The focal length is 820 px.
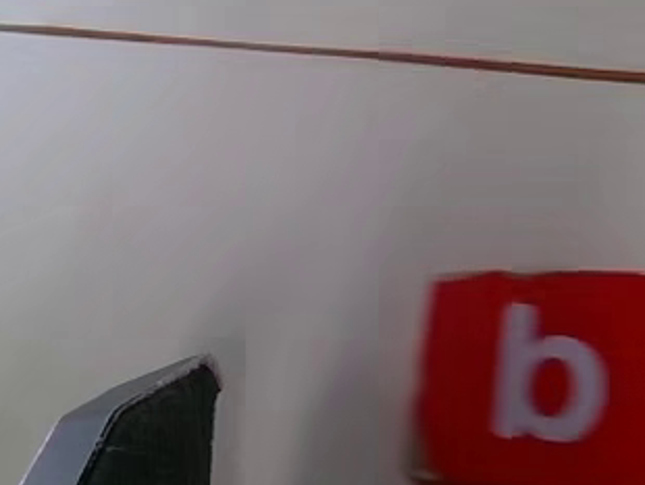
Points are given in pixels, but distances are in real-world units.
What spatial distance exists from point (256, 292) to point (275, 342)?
0.010 meters

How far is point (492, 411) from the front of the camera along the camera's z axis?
9.5 cm

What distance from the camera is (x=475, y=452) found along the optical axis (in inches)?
3.67

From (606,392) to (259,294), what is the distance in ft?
0.189

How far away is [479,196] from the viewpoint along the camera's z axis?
132 mm

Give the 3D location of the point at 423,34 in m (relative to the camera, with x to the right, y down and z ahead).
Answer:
(0.019, -0.039, 0.156)

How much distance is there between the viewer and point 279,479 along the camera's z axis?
0.361 feet

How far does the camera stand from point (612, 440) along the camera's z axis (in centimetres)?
8.9

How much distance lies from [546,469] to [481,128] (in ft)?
0.222

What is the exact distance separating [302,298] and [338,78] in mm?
49

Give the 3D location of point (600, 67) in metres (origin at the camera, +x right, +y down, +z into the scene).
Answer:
(0.048, -0.030, 0.141)

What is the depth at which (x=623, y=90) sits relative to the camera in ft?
0.449

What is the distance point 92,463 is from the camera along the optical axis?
71 mm

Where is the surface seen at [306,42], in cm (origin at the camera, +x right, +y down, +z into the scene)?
(-0.3, -3.9, 16.4)

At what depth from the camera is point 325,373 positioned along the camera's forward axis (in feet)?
0.388

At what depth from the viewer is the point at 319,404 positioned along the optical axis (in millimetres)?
115
